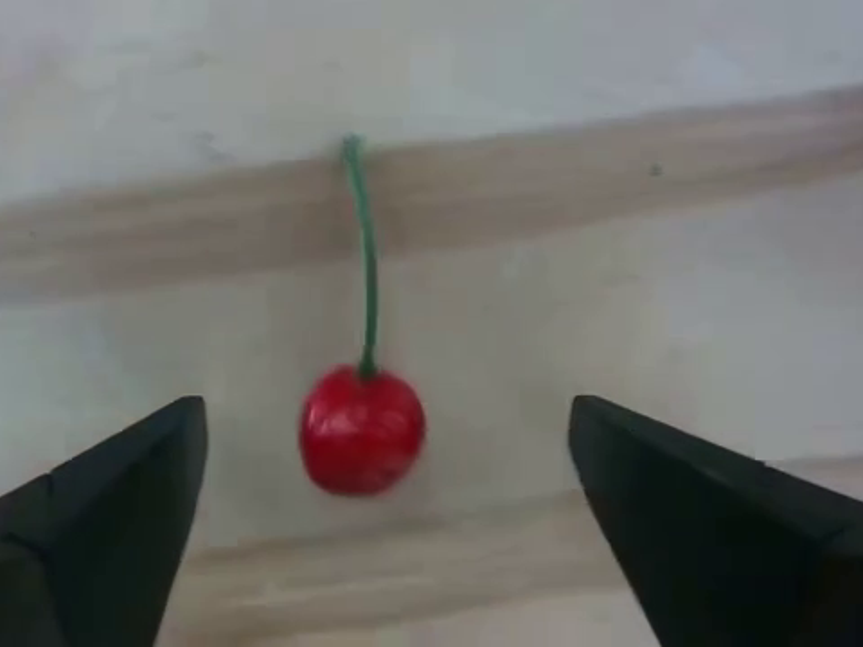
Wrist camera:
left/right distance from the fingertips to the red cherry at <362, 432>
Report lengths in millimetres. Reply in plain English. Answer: 8 mm left, roughly.
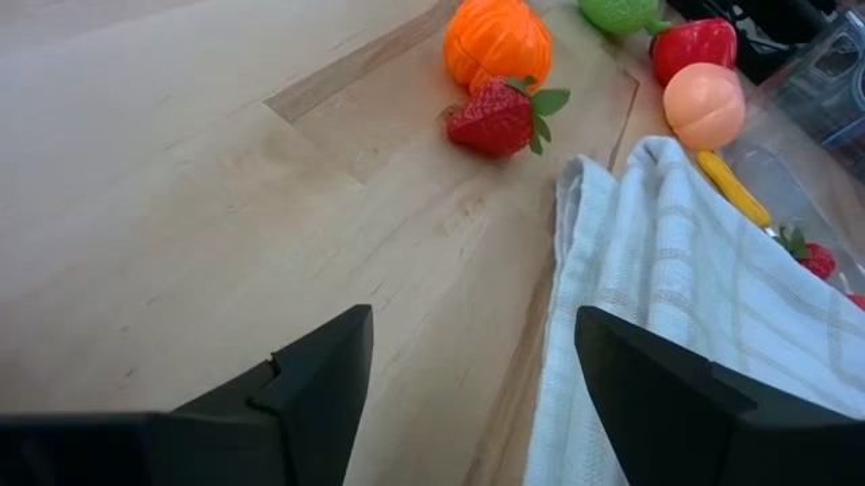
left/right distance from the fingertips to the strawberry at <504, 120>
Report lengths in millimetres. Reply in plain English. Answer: 17 mm right, roughly.
